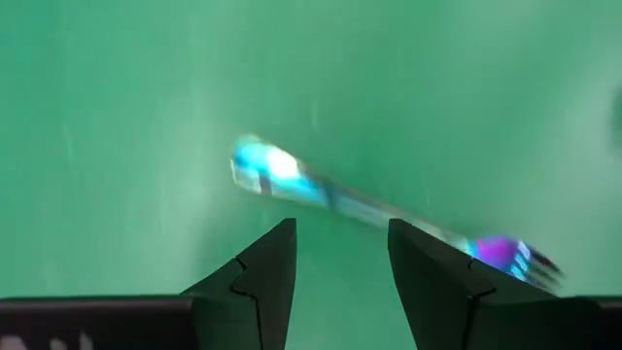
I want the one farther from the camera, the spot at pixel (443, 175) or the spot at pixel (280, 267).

Between the spot at pixel (443, 175) and the spot at pixel (280, 267), the more distant from the lens is the spot at pixel (443, 175).

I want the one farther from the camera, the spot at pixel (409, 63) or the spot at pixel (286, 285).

Between the spot at pixel (409, 63) and the spot at pixel (286, 285), the more distant from the lens is the spot at pixel (409, 63).

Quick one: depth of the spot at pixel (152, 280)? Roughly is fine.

The distance from the camera to the spot at pixel (152, 280) is 158 mm.

